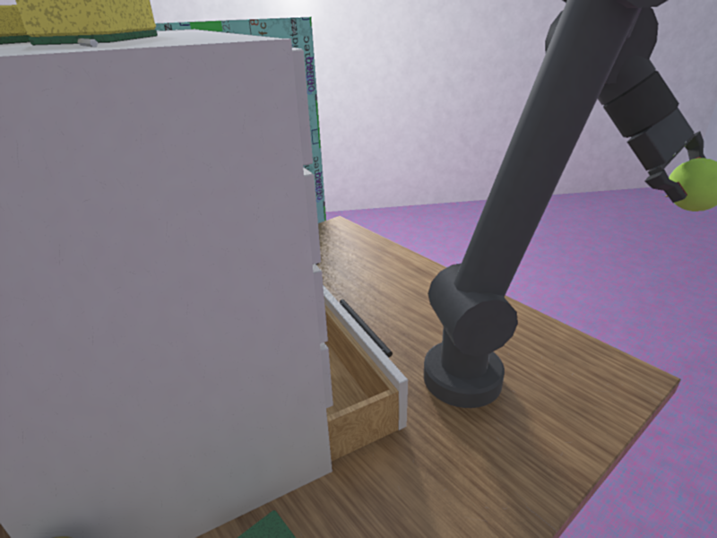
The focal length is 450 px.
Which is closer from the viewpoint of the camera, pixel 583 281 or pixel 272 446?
pixel 272 446

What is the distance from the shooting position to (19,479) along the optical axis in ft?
1.175

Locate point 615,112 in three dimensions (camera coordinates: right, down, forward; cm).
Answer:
(32.5, -19.8, 56.8)

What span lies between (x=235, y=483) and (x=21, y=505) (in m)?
0.185

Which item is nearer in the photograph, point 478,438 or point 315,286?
point 315,286

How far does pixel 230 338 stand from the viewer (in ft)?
1.297

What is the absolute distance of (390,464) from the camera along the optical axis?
554mm

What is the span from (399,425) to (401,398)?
1.89 inches

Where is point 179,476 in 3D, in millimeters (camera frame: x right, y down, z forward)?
(-174, 202, 436)

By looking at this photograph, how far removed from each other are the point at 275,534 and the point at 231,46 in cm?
45.0

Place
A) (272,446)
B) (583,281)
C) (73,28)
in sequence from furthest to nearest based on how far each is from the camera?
(583,281), (272,446), (73,28)

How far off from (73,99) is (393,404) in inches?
17.90

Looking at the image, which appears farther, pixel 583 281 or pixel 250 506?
pixel 583 281

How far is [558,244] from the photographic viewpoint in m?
2.629

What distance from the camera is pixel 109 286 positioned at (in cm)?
32.6

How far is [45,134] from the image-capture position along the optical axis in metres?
0.270

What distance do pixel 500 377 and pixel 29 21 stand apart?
0.634m

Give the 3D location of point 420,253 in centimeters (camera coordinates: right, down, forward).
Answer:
(35.9, -9.0, 258.6)

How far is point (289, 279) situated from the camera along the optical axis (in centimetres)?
39.7

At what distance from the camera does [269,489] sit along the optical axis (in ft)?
1.664

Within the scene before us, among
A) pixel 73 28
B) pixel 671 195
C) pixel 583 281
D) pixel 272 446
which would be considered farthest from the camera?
pixel 583 281

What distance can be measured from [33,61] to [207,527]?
46.1 centimetres

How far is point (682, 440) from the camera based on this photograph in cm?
143.8
